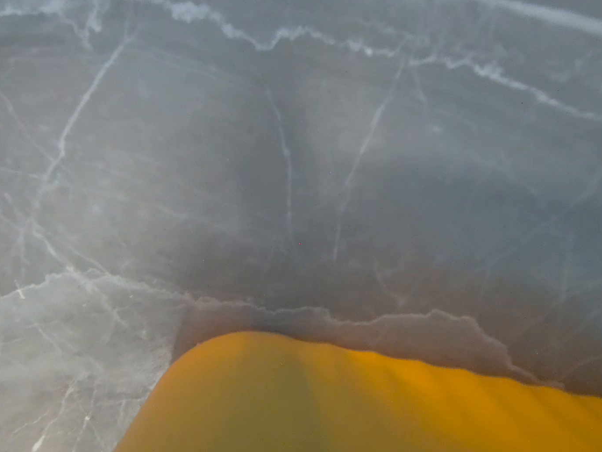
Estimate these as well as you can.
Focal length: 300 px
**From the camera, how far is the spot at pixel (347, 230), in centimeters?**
The depth is 10.2 centimeters.

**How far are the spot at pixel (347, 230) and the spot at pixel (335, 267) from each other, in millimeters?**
Close to 13 millimeters.

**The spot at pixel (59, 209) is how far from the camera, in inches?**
Estimated at 3.7 inches.

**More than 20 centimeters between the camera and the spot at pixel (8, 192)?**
no

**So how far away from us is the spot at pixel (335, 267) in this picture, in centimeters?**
Maybe 10.5 centimeters.

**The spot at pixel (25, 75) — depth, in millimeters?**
It's 83 millimeters away.

